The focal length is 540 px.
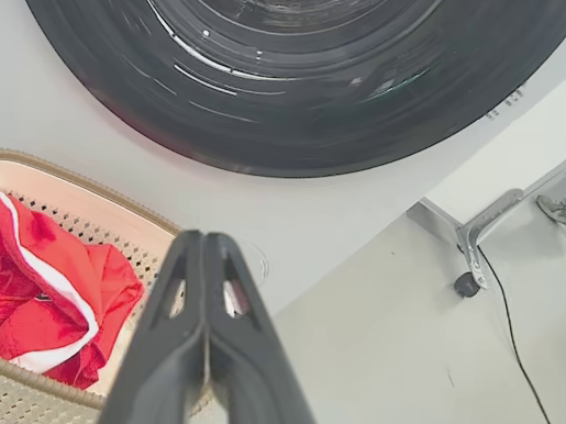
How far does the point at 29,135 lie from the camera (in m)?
0.457

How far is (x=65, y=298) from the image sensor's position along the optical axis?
1.302 feet

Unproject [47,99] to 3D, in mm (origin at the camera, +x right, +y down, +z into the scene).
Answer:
(-204, -97, 434)

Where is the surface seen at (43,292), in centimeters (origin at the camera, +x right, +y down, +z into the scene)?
(-18.5, 6.4, 39.9)

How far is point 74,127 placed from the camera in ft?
1.503

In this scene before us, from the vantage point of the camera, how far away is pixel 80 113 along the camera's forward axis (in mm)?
449

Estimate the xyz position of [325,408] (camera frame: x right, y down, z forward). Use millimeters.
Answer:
(52, 255, 749)

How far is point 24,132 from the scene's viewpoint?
17.89 inches

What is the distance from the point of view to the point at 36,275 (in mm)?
394

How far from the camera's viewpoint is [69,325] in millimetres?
396

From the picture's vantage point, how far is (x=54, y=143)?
0.467m

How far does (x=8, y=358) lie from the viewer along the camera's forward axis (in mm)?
370
